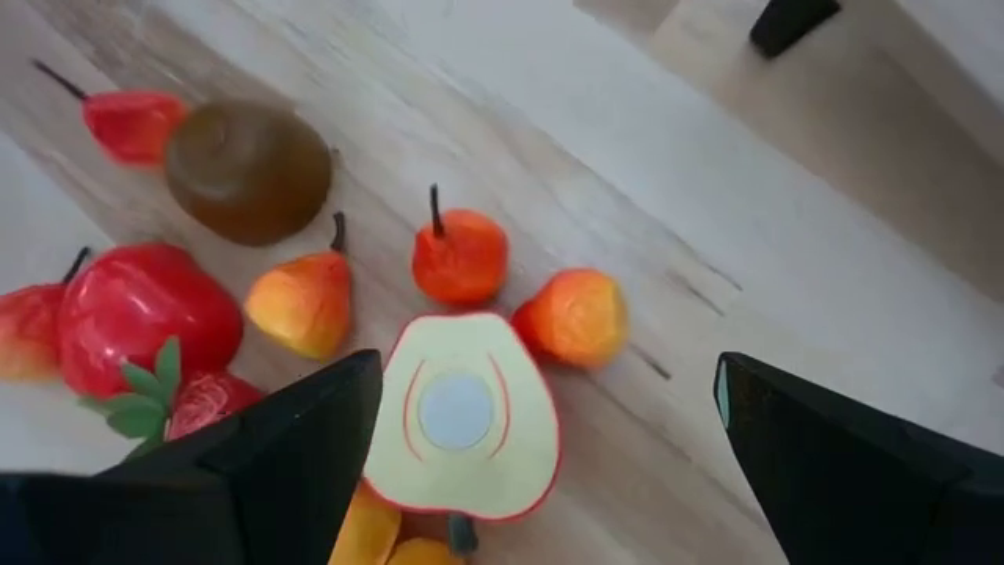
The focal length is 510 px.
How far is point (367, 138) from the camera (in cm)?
18.2
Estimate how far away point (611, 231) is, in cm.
16.8
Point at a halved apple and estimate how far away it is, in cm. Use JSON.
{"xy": [458, 415], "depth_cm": 13.9}
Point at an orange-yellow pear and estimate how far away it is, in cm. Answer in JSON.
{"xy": [301, 306], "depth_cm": 15.1}
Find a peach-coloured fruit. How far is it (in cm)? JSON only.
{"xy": [576, 316], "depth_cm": 13.9}
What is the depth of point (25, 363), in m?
0.166
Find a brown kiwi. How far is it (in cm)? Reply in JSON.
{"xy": [248, 170], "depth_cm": 15.8}
